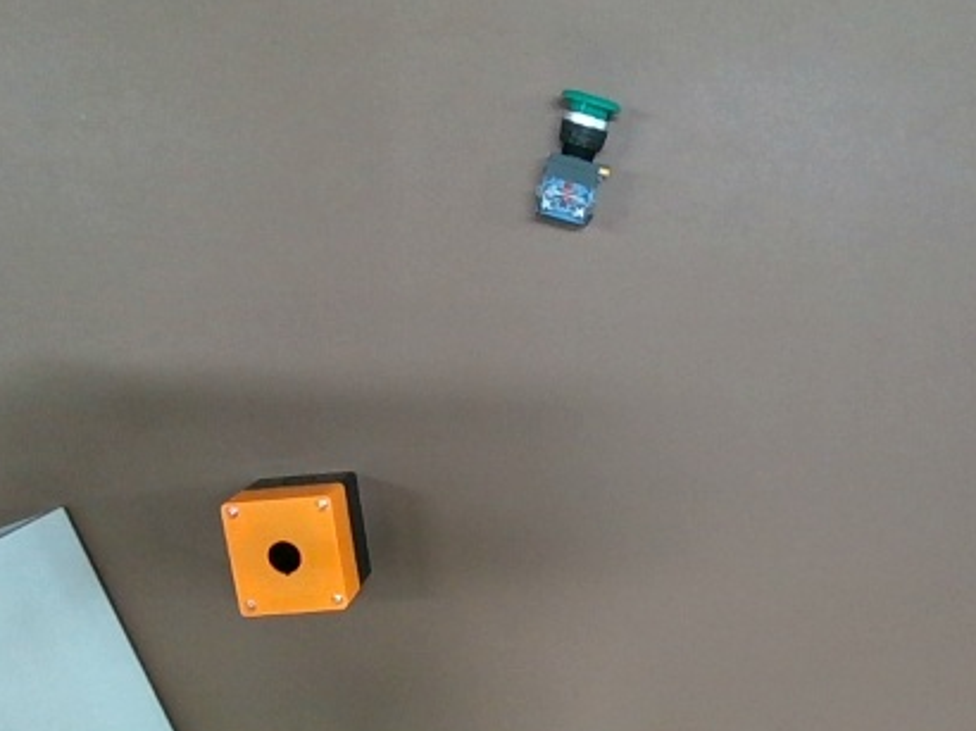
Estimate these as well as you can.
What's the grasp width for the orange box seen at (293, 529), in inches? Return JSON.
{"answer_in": 3.4}

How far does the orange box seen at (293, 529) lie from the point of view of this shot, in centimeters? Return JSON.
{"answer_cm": 58.9}

